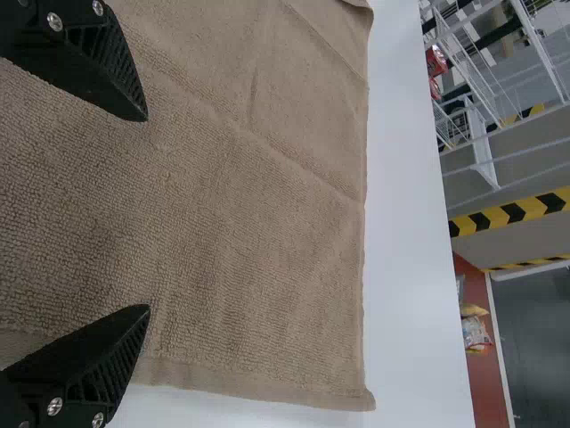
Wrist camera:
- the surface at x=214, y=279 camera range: 23 centimetres
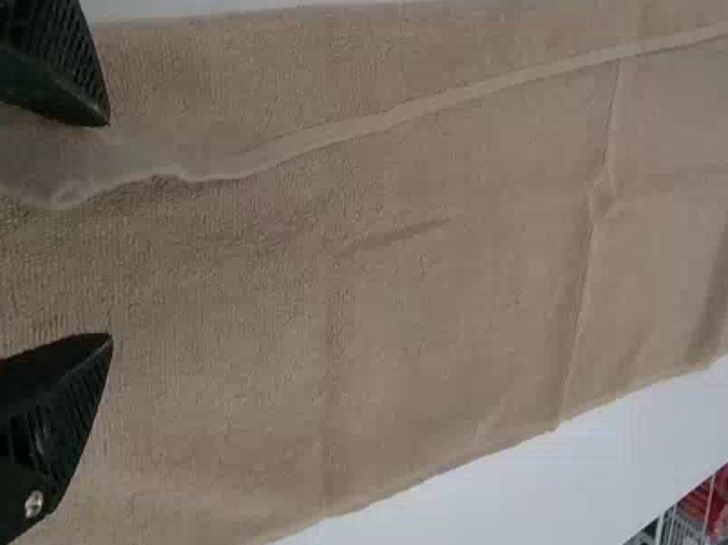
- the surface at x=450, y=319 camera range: 40 centimetres
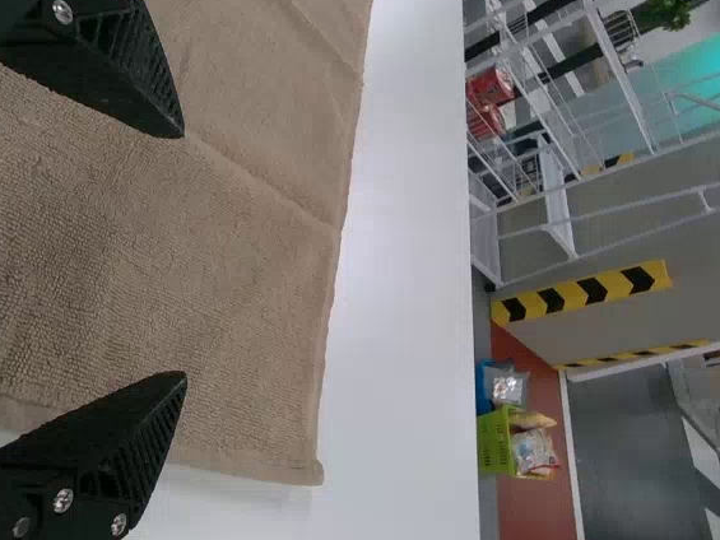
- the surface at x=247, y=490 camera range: 28 centimetres
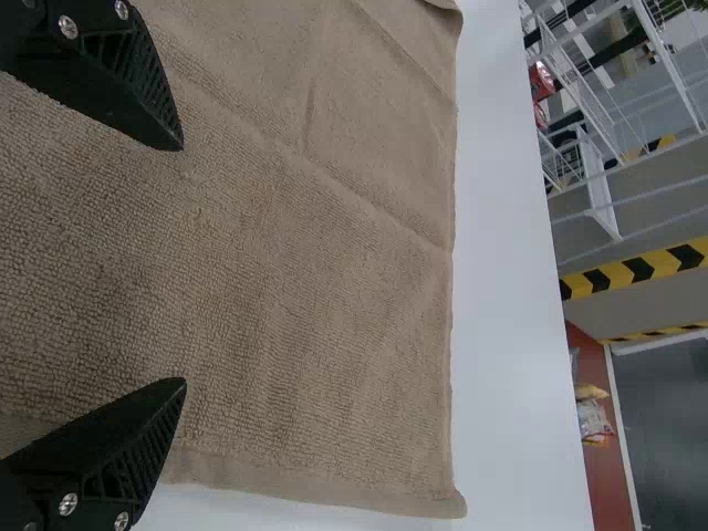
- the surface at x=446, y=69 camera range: 48 centimetres
